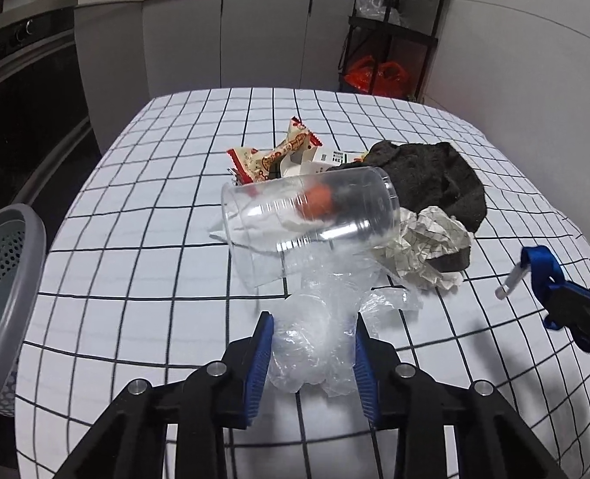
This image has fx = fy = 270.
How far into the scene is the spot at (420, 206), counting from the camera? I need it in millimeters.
About 209 millimeters.
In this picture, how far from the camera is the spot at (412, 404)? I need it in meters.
About 0.057 meters.
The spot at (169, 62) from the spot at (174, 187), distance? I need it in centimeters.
About 107.3 centimeters.
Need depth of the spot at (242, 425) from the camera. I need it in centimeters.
About 6.1 centimeters.
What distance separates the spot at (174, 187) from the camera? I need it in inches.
About 9.8 inches.
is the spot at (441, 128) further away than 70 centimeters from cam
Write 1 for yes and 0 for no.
0
